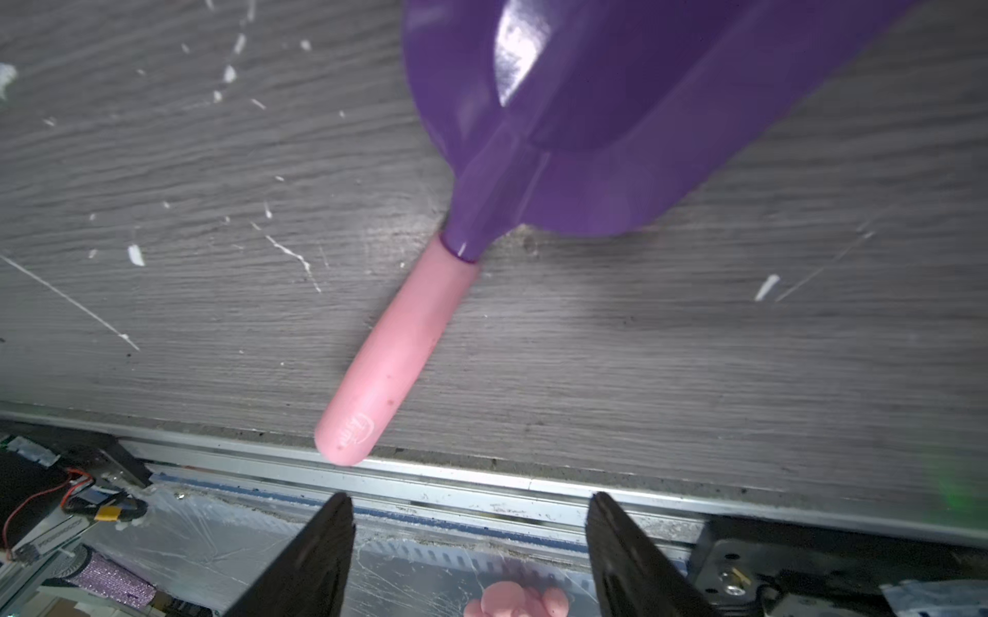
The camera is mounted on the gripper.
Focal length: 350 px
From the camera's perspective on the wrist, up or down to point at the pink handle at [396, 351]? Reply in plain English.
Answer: To point straight at the pink handle at [396, 351], the robot's hand shifts in its camera picture up.
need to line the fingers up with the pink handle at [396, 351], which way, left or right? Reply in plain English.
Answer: The lateral correction needed for the pink handle at [396, 351] is to the left.
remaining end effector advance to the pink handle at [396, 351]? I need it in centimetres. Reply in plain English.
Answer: For the fingertips to be even with the pink handle at [396, 351], the arm must advance 3.2 centimetres.
